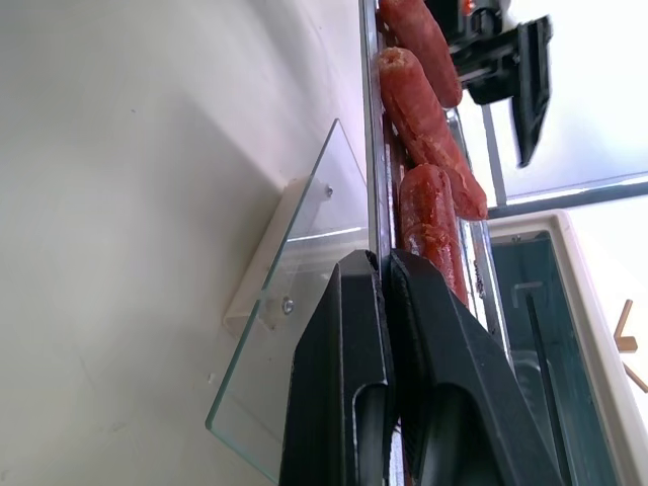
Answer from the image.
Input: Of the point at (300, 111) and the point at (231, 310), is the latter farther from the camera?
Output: Nope.
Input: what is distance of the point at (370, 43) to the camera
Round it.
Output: 13 centimetres.
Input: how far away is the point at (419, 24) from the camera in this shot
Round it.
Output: 16 centimetres.
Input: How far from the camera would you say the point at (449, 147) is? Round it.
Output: 14 centimetres.
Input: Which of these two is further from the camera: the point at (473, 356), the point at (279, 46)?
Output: The point at (279, 46).
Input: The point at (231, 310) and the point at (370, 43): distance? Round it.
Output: 15 centimetres.
